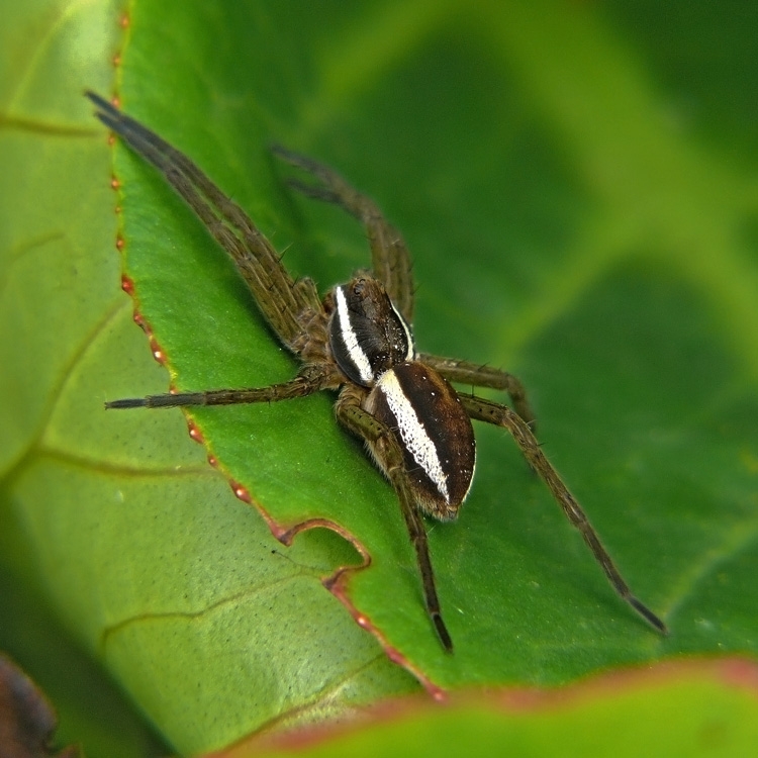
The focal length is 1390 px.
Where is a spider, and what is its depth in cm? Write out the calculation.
Pixel: (365, 359)
Edge pixels: (90, 92), (660, 630)
Size in the image = sqrt((660 - 90)^2 + (630 - 92)^2) = 784 px
Actual size: about 3.9 cm
Distance = focal length * actual size / size in the image = 1390 * 3.9 / 784 = 6.9 cm
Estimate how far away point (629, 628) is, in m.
0.06
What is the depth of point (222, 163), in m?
0.07
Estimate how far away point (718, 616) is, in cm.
6.2
